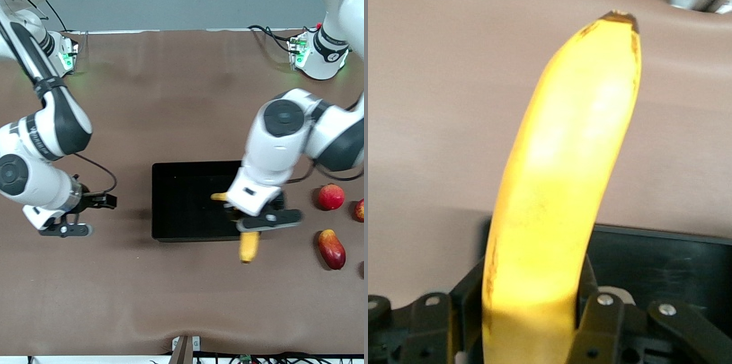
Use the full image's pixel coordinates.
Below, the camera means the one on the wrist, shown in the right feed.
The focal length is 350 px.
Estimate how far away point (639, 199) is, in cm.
42.0
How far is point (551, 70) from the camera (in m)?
0.127
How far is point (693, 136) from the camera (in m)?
0.428
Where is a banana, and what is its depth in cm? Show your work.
Position in the image: (562, 166)
Opposite edges: (503, 175), (600, 200)
Span in the image = sqrt((600 - 503)^2 + (200 - 175)^2) = 100 px
Physical span ≈ 3.6 cm
Depth = focal length * physical span / span in the image = 350 * 3.6 / 100 = 12.6 cm
